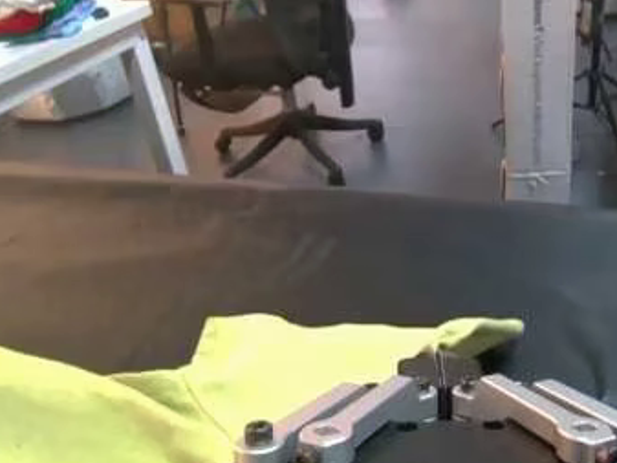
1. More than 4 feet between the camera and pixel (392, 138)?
yes
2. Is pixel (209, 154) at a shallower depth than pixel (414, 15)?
yes
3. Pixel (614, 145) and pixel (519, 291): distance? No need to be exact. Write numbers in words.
six feet
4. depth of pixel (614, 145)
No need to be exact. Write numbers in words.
six feet
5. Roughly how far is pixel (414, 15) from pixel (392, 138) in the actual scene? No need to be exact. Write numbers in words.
five feet
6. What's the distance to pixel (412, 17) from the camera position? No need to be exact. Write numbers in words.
twelve feet
